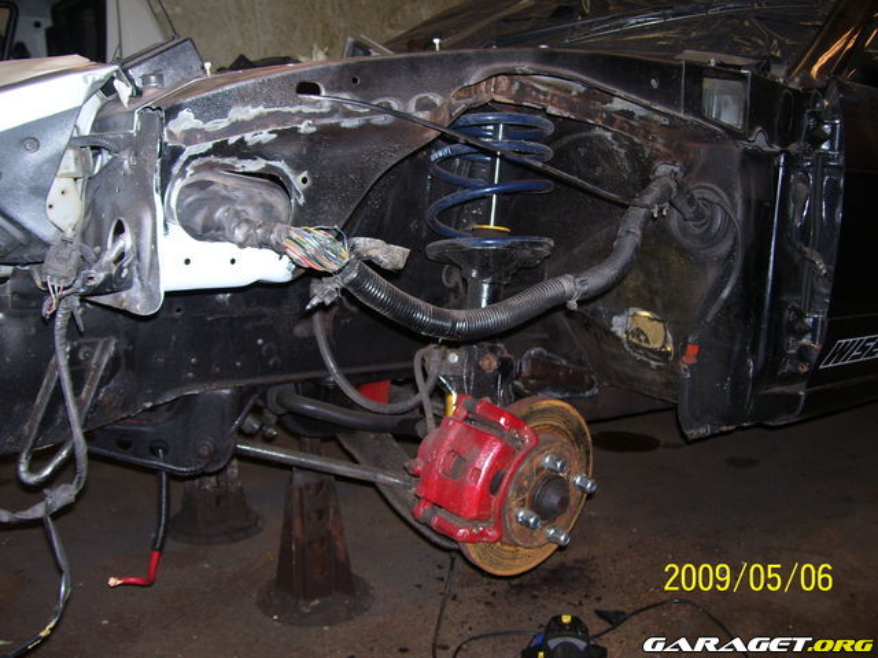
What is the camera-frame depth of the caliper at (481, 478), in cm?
127.5
